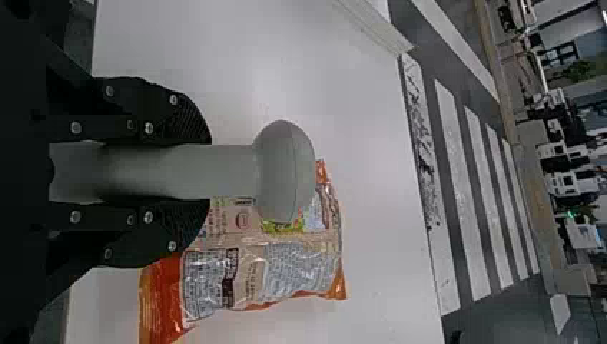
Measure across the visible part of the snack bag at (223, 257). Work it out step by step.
Physical size ≈ 19.6 cm
Opposite edges: (140, 278), (339, 228)
Apparent size = sqrt((339 - 140)^2 + (278 - 228)^2) = 205 px
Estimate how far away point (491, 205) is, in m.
3.863
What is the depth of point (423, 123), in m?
2.808
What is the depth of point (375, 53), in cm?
66.8
